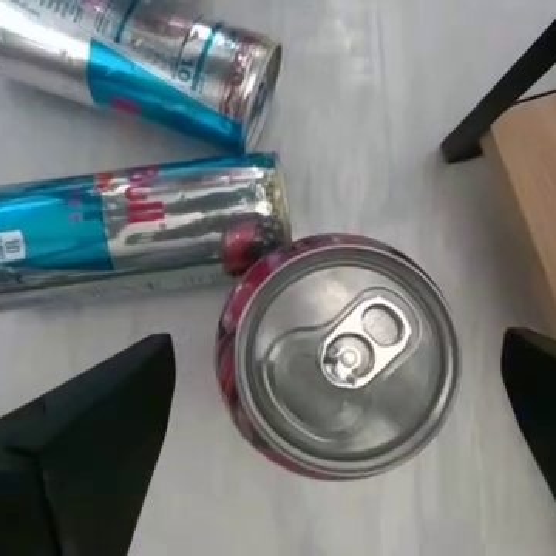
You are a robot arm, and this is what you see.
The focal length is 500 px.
(1) What's the distance to the blue can at x=138, y=59 from the camera position? Reply in plain English.
Solution: I'd estimate 7.8 inches.
(2) I'm curious how wide the silver Coke can at x=337, y=346 is. Reply in plain English.
Solution: Maybe 2.3 inches.
(3) Could you work out the distance between the blue can at x=138, y=59 and the silver Coke can at x=337, y=346? Reply in plain English.
Solution: Roughly 5.8 inches in a straight line.
(4) So how far away from us is the silver Coke can at x=337, y=346 in this picture? Reply in plain English.
Solution: The silver Coke can at x=337, y=346 sits about 4.6 inches away.
